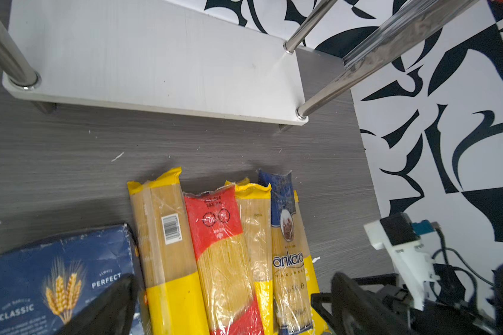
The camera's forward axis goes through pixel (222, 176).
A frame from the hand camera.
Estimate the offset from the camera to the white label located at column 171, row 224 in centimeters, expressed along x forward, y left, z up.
[30.1, 8.8, -7.4]
